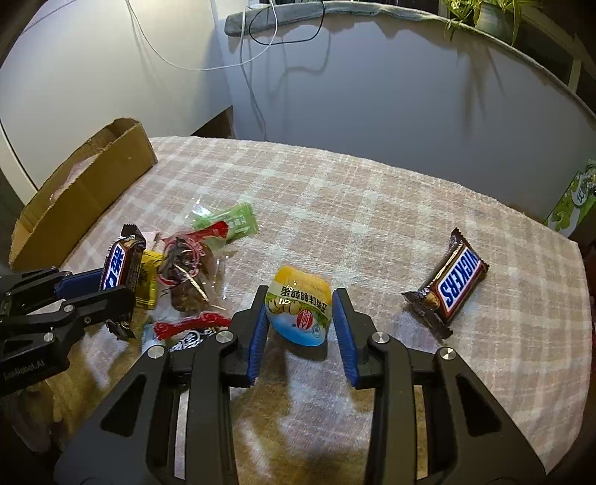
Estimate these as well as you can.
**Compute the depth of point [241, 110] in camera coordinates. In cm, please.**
68.8 cm

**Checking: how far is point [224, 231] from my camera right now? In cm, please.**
15.0 cm

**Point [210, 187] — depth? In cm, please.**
20.8 cm

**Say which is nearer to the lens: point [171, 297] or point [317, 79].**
point [171, 297]

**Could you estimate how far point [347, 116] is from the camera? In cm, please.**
56.6 cm

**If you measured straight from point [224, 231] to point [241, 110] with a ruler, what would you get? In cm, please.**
70.1 cm

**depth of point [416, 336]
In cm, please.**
11.6 cm

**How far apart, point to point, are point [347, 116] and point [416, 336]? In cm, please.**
59.7 cm

